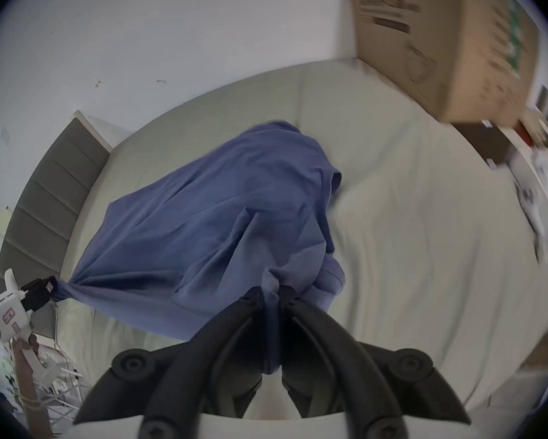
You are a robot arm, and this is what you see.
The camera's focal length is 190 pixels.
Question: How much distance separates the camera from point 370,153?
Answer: It's about 12.3 inches away.

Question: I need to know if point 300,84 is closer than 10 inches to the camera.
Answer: no

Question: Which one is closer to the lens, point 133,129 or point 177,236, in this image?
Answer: Point 177,236 is closest.

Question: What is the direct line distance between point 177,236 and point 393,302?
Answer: About 13.8 inches.

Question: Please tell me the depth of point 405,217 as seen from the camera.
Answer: I'd say 9.5 inches.

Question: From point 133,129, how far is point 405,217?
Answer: Approximately 50.4 inches.

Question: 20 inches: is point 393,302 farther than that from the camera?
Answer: no

